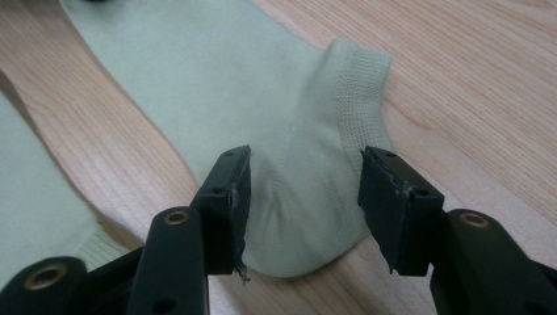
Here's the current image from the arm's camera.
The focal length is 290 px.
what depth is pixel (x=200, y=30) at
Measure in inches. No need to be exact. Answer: 5
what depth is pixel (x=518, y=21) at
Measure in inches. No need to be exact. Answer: 5
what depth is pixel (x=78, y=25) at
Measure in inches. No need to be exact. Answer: 6
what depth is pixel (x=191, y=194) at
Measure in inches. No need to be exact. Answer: 4
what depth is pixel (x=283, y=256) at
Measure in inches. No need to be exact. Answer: 4
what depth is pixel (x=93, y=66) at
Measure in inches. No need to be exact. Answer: 5
